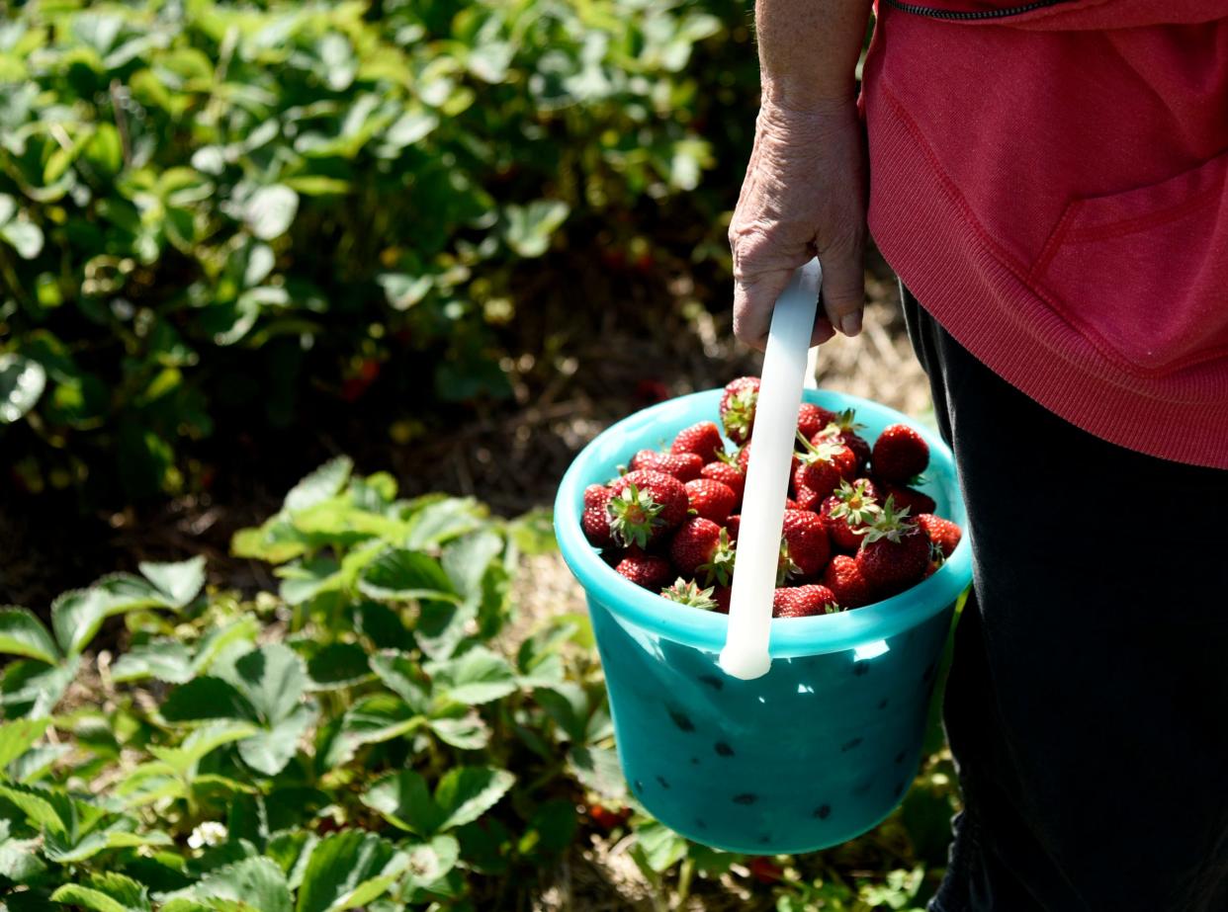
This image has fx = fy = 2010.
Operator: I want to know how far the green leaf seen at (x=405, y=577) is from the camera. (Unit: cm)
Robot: 123.7cm
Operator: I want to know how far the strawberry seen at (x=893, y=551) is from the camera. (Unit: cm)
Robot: 99.6cm
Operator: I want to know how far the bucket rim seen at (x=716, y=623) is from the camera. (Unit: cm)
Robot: 95.8cm
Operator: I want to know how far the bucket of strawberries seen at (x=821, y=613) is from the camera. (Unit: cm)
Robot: 99.8cm
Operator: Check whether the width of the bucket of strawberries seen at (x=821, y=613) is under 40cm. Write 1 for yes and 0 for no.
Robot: 1
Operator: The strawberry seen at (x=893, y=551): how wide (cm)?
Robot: 3.4cm
